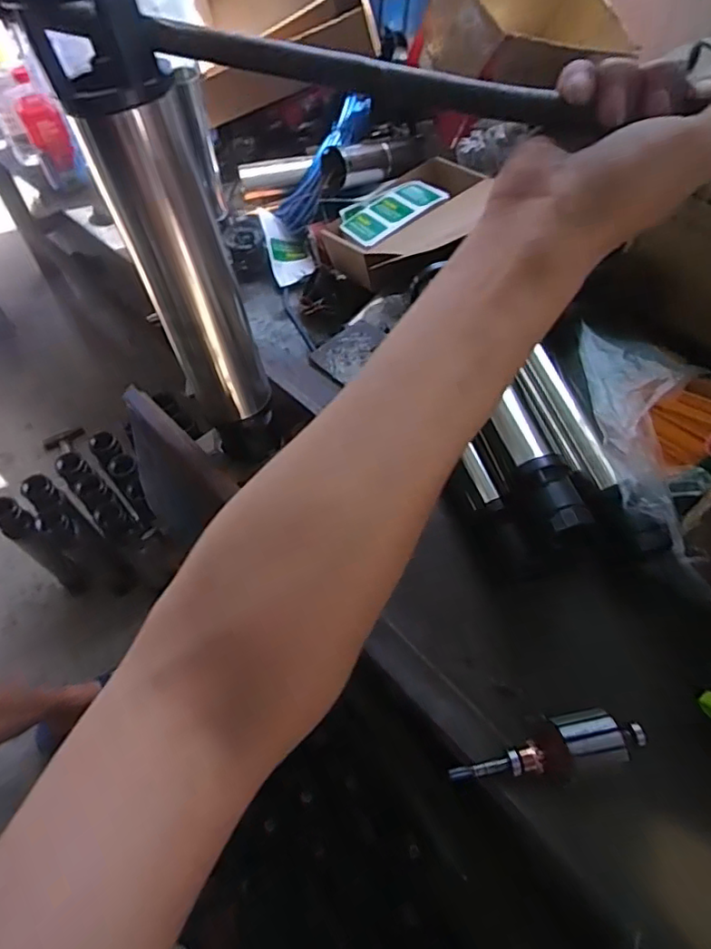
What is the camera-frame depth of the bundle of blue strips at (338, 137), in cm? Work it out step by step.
Edge pixels: (368, 97), (286, 229)
Physical size across the view ≈ 29.9 cm
Size in the image = √((368 - 286)² + (229 - 97)²) = 155 px
Focal length ≈ 550 px
Distance from the camera = focal length · physical size / size in the image = 550 · 29.9 / 155 = 106.1 cm
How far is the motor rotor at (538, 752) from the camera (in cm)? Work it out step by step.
Edge pixels: (447, 775), (641, 725)
Physical size across the view ≈ 18.1 cm
Size in the image = √((641 - 447)² + (775 - 725)²) = 200 px
Distance from the camera = focal length · physical size / size in the image = 550 · 18.1 / 200 = 49.8 cm
